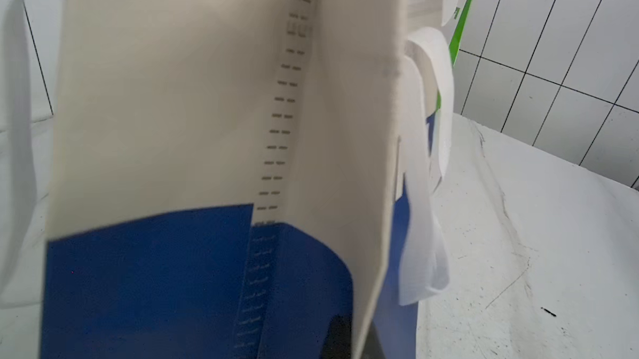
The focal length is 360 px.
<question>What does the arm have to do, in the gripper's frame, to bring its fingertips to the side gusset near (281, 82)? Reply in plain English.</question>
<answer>Looks like 0.6 in to the left, 2.2 in up and 1.0 in forward.</answer>
